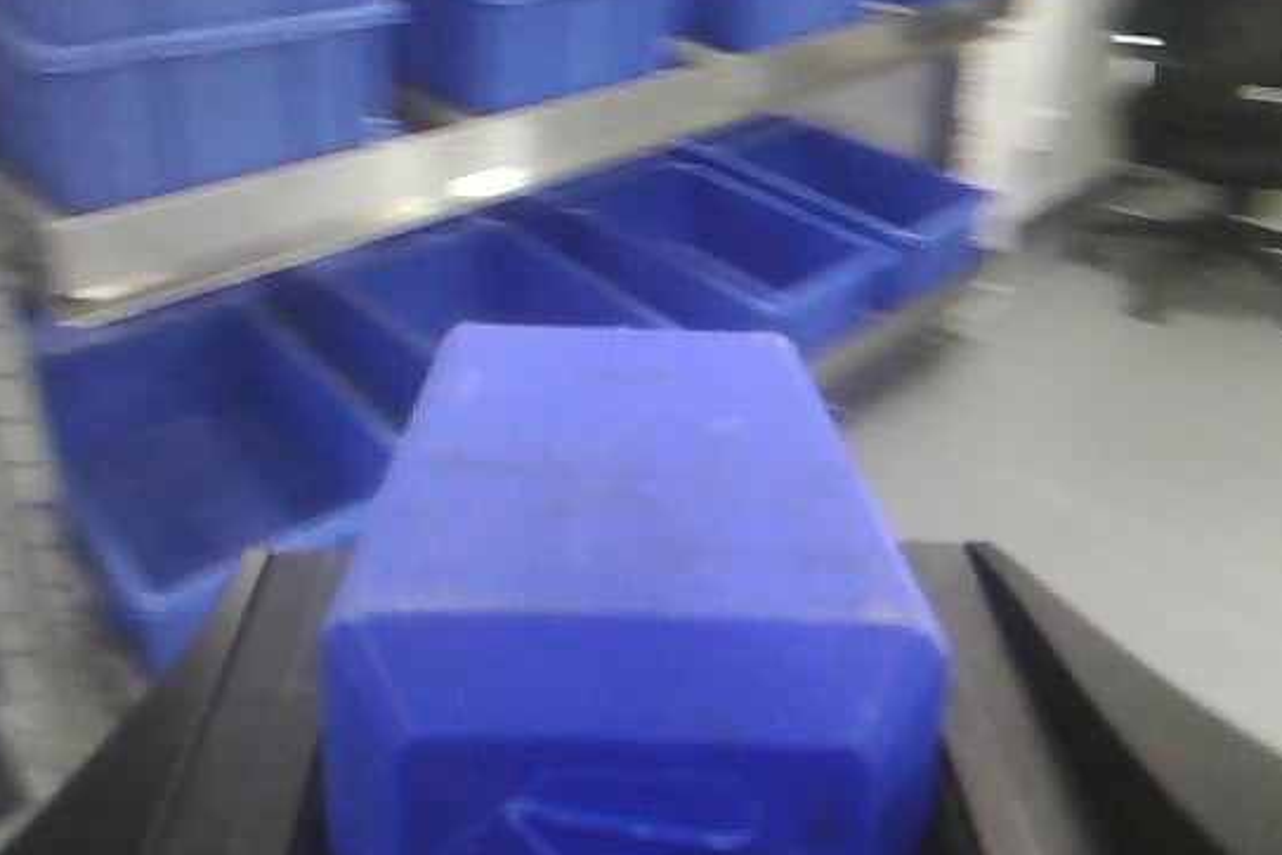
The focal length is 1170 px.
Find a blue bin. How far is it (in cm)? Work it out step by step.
Location: (636, 643)
Endpoints: (326, 619), (933, 619)
Span in the image = 933 - 326 = 607 px
Actual span ~ 3.9 cm
Distance = focal length * actual span / span in the image = 1170 * 3.9 / 607 = 7.5 cm
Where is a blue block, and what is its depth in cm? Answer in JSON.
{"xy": [211, 442], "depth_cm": 167.5}
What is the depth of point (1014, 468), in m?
2.08
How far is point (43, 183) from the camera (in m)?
1.05
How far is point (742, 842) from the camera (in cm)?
7.3
